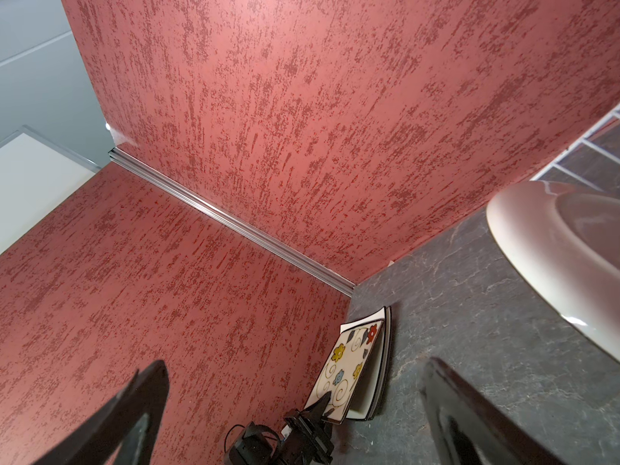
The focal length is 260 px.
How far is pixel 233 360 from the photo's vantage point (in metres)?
0.735

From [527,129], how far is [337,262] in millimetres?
584

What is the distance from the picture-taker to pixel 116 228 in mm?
763

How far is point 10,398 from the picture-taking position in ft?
1.753

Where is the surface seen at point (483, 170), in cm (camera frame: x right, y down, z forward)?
(31.3, -10.6, 49.6)

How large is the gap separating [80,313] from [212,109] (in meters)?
0.597

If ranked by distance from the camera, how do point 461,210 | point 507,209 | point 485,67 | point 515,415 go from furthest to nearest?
point 461,210 > point 485,67 > point 515,415 > point 507,209

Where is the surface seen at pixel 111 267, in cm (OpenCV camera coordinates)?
(-57.1, 9.5, 71.2)

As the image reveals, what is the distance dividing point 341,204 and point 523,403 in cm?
46.6

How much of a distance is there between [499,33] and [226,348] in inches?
32.75

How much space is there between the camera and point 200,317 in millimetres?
747

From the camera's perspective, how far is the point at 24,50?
4.447ft

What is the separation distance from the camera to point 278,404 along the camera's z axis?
733mm

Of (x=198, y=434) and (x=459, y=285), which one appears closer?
(x=459, y=285)

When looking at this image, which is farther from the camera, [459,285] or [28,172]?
[28,172]

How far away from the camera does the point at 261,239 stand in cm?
91.1

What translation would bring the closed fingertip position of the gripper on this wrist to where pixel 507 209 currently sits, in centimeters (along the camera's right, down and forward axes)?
(15.1, -6.4, 10.7)

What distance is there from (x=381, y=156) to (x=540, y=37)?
0.256 m

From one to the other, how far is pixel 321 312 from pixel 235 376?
0.326m

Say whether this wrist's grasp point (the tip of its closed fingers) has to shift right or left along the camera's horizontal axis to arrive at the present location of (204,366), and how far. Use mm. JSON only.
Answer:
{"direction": "left", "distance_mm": 283}

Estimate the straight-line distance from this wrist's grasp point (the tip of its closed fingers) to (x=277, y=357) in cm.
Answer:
75.6

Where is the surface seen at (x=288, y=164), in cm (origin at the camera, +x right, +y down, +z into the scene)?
(-5.6, -15.6, 63.1)

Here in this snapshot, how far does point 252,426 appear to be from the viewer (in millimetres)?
490

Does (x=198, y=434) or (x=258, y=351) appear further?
(x=258, y=351)

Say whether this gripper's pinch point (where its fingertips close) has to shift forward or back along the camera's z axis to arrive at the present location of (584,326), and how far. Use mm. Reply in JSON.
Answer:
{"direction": "forward", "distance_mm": 45}

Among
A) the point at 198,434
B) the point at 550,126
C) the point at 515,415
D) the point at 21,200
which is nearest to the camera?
the point at 515,415

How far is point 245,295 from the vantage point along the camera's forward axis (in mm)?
826
